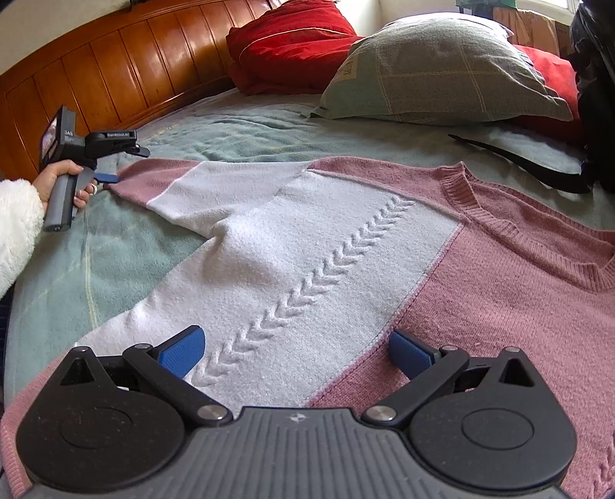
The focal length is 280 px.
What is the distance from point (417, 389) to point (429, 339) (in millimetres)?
87

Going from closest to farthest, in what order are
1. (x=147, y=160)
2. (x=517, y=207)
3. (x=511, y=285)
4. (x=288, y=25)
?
(x=511, y=285)
(x=517, y=207)
(x=147, y=160)
(x=288, y=25)

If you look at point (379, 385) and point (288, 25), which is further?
point (288, 25)

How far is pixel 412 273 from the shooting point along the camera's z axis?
17.4 cm

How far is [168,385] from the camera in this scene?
0.212ft

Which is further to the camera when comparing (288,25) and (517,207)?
(288,25)

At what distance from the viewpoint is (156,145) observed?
1.947ft

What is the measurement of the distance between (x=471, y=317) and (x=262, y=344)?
0.401 ft

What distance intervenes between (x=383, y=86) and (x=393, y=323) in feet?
1.358

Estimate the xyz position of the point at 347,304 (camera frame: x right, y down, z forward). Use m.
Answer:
(0.029, 0.025, 0.168)

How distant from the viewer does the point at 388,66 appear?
1.257 feet

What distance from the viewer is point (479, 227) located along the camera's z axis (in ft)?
0.633

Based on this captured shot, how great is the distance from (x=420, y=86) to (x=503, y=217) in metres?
0.285

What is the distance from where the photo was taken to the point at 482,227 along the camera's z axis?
0.627 feet

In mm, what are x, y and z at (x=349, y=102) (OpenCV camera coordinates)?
(90, -281, 438)

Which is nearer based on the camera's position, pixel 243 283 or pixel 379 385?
pixel 379 385

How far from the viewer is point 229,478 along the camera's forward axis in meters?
0.035

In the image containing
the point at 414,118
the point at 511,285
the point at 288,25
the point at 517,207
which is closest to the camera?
the point at 511,285

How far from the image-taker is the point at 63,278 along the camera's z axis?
10.34 inches

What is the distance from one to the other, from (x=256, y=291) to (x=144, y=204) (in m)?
0.238

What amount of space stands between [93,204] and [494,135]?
0.673 metres

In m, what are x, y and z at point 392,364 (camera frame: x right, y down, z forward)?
(0.048, 0.051, 0.133)

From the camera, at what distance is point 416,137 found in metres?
0.356
